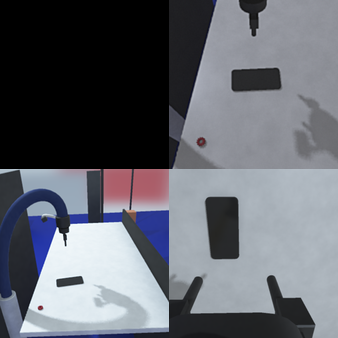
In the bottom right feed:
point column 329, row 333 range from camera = 56.2 centimeters.
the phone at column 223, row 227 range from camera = 36.2 centimeters.
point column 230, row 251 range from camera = 38.8 centimeters.
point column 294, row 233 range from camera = 39.5 centimeters.
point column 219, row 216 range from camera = 35.0 centimeters.
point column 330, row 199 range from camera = 36.9 centimeters.
